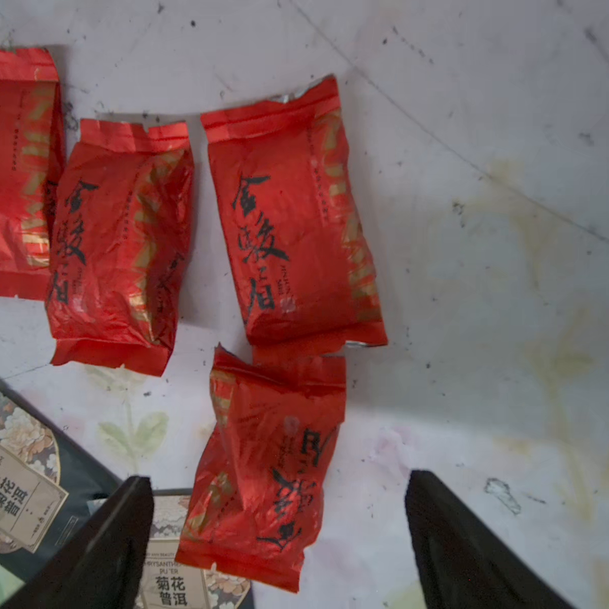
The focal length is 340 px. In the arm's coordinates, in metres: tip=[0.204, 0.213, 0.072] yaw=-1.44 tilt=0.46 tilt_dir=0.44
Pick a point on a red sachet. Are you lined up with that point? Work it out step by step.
Red sachet: at (268, 448)
Going straight down, the gripper lands at: (291, 440)
Error right in the picture ≈ -0.009 m
Error up in the picture ≈ -0.004 m
Picture right, in the arm's axes = (cos(yaw), sin(yaw)) = (cos(-1.44), sin(-1.44)) = (0.130, -0.991)
Picture up, in the arm's axes = (-sin(yaw), cos(yaw)) = (0.991, 0.130)
Move = error right · picture right + error up · picture up = -0.009 · (0.130, -0.991) + (-0.004) · (0.991, 0.130) = (-0.005, 0.008) m
Target = tip + move = (0.204, 0.213) + (-0.005, 0.008) = (0.199, 0.221) m
Length of the move = √((-0.005)² + 0.008²) = 0.009 m
Lined up (within 0.02 m)? 0.009 < 0.02, so yes
